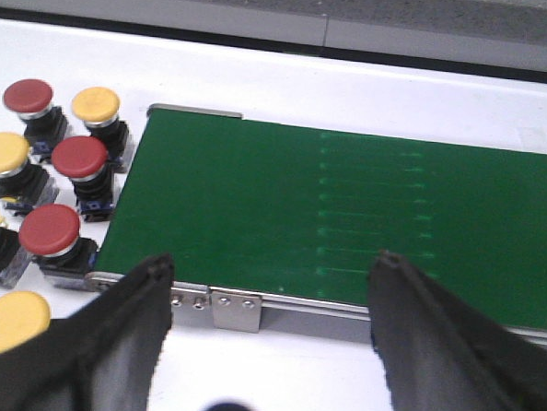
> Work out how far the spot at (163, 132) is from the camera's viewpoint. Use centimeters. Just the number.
35.6
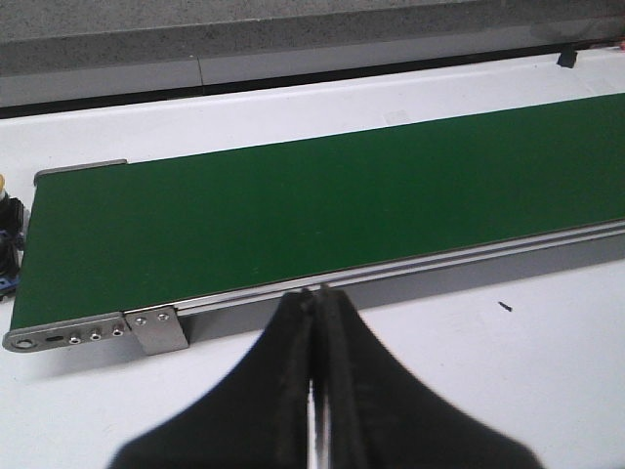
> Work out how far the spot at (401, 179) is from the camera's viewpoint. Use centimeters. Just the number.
42.1
